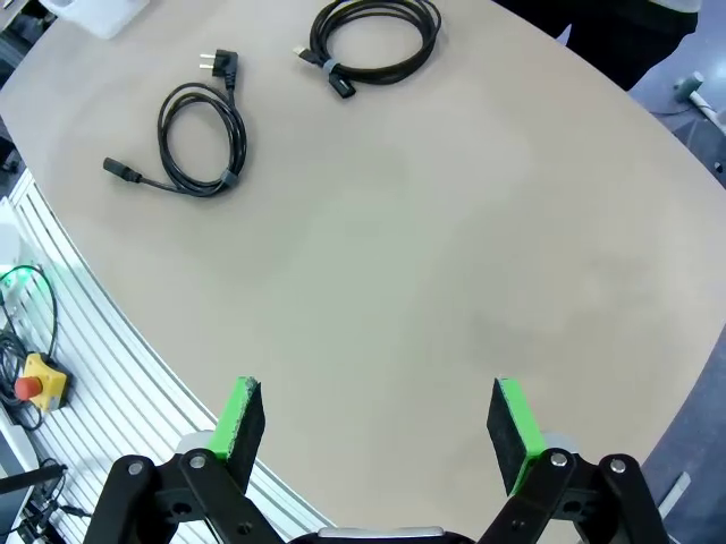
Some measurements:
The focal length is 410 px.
Query: At which pixel can you see the can, and how far away, in mm?
Result: no can in view
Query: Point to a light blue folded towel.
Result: not in this picture
Query: Are the camera and the surface at (x=85, y=358) separated by more than 370 millimetres?
Result: yep
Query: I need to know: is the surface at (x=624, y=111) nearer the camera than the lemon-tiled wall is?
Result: no lemon-tiled wall visible
Query: What is the depth value of the surface at (x=681, y=195)? Measure in mm. Number only.
Result: 373
Query: Where in the image can you see the yellow-and-red stop button?
Result: (x=34, y=382)
